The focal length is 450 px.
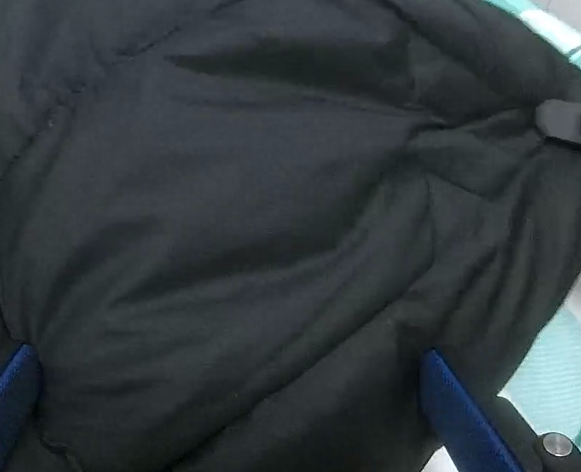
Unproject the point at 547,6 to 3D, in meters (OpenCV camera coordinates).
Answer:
(1.240, -1.030, 1.634)

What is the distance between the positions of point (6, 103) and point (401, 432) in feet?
0.49

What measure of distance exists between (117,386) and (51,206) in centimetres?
5.1

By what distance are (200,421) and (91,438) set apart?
27 mm

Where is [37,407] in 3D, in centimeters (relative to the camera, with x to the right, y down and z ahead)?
(-6.3, 4.5, 9.4)

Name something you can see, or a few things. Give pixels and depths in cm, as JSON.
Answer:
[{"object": "black quilted puffer jacket", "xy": [160, 192], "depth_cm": 10.8}]

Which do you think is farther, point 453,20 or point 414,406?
point 453,20

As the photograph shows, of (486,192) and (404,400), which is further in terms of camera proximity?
(486,192)

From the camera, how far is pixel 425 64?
148mm

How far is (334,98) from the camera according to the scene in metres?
0.14

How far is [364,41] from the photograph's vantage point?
0.14m

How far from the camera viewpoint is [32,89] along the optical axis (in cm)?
11.6

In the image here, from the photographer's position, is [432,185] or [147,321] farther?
[432,185]

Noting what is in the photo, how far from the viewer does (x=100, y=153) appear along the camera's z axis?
111 millimetres

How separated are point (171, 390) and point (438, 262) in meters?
0.08

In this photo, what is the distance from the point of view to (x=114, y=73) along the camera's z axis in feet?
0.39

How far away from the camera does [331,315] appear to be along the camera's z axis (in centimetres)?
11.0

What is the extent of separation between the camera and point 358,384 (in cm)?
10.5
